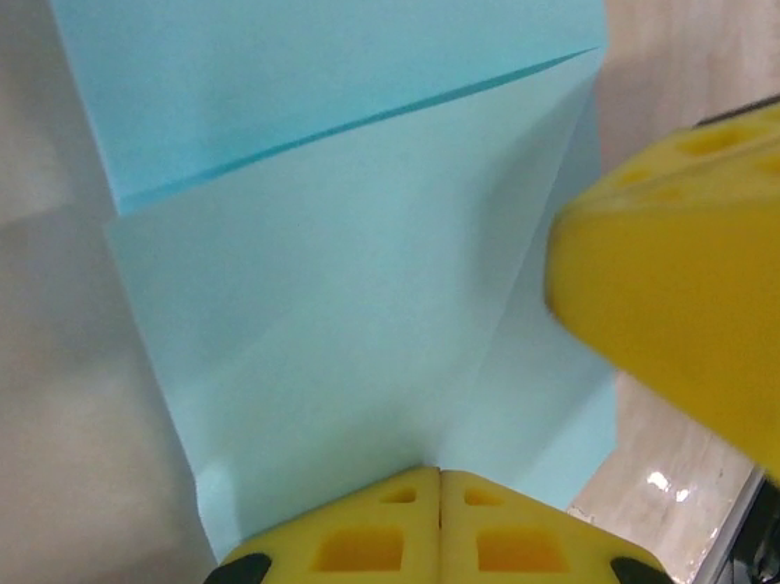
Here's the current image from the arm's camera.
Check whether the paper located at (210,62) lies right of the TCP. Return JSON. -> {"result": false}
